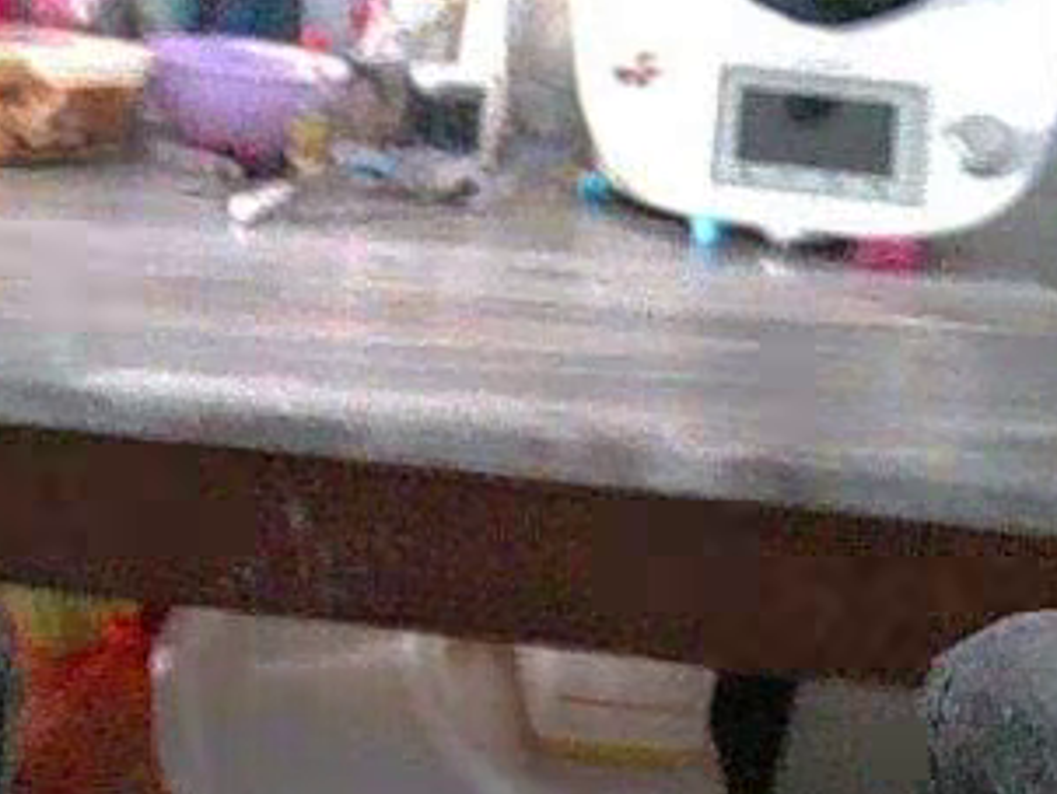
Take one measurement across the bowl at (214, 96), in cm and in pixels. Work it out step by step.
True size: about 10.6 cm
Edges: (152, 87), (311, 111)
Size in the image = sqrt((311 - 152)^2 + (111 - 87)^2) = 161 px
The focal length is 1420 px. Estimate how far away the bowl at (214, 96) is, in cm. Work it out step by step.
Depth = focal length * true size / size in the image = 1420 * 10.6 / 161 = 93.5 cm
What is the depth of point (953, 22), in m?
0.824
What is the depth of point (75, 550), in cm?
52.5
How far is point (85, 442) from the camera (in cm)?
49.6
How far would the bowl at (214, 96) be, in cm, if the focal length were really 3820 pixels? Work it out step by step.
Depth = focal length * true size / size in the image = 3820 * 10.6 / 161 = 251.5 cm
